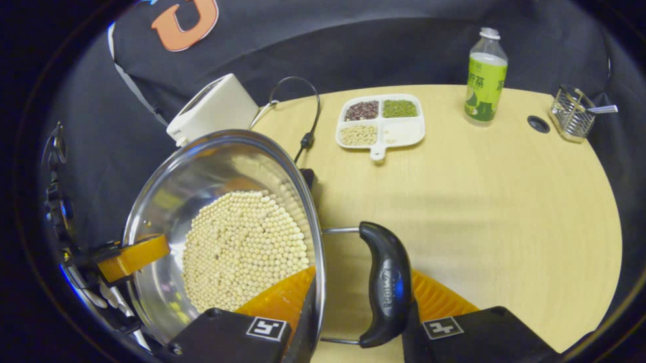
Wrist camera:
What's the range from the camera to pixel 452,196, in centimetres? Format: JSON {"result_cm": 19.4}
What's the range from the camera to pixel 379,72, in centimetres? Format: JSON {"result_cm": 50.8}
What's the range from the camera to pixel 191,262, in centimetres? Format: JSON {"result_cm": 20.7}
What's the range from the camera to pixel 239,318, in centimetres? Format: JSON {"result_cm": 6.5}
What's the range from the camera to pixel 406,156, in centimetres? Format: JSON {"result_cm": 24.6}
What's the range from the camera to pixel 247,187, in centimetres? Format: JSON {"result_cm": 22.9}
